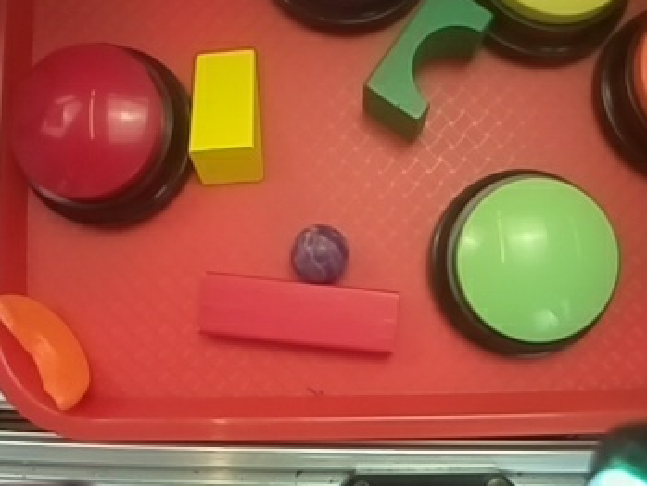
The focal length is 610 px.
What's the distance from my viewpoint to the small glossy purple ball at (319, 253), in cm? Roughly 27.0 centimeters from the viewpoint.
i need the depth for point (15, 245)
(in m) Around 0.295 meters.
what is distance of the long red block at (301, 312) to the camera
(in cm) The long red block at (301, 312) sits about 27.8 centimeters away.
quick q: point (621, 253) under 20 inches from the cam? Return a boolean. true
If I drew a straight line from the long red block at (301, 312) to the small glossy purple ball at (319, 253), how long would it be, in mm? My estimate is 29 millimeters.
